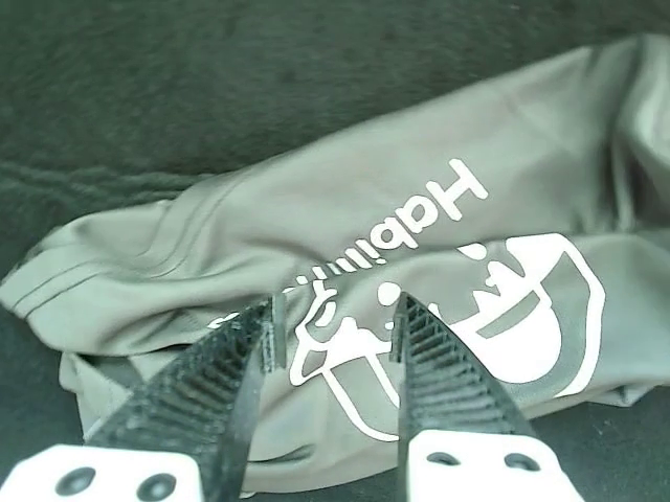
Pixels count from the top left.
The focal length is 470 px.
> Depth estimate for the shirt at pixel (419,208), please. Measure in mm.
Around 206 mm
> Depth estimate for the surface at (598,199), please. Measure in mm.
Around 211 mm
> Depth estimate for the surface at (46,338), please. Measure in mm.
Around 206 mm
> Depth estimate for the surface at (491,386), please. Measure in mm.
Around 96 mm
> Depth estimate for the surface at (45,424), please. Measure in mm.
Around 240 mm
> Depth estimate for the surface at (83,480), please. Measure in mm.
Around 71 mm
